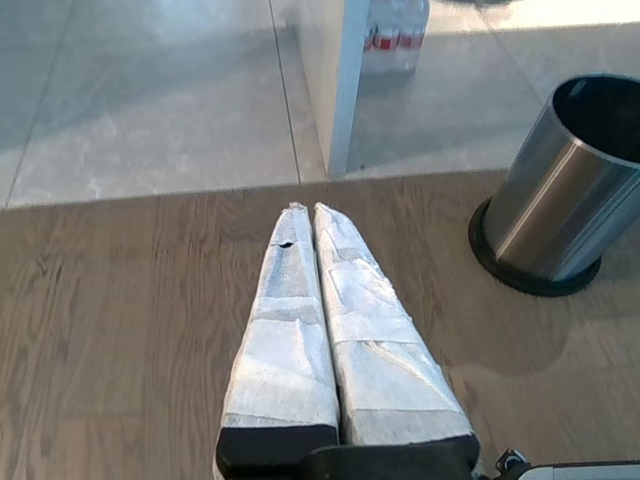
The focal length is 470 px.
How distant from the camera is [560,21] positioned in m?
1.46

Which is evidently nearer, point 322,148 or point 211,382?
point 211,382

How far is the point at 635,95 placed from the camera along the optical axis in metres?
0.76

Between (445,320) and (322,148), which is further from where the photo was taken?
(322,148)

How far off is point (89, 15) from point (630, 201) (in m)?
1.45

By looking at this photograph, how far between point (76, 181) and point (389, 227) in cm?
65.9

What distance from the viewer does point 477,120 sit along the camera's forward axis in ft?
3.79

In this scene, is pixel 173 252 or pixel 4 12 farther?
pixel 4 12

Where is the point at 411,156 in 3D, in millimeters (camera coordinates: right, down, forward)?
(194, -182, 1066)

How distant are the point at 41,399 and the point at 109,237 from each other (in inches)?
12.57

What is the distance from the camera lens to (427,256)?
35.56 inches

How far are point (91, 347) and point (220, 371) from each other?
0.22m

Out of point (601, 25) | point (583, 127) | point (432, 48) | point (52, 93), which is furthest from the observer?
point (601, 25)

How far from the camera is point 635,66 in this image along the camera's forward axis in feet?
4.36

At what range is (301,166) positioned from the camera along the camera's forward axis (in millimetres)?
1027

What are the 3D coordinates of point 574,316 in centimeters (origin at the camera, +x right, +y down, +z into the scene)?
(42.8, 13.0, 85.1)

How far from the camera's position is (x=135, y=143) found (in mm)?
1038

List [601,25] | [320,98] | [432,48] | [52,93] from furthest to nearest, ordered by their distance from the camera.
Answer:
1. [601,25]
2. [432,48]
3. [52,93]
4. [320,98]

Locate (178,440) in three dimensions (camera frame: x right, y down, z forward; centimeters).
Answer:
(-20.8, 29.3, 66.8)

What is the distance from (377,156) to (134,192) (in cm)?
52.7

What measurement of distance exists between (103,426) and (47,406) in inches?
3.85

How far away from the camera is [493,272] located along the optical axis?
2.892 feet

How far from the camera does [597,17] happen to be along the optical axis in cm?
147.6
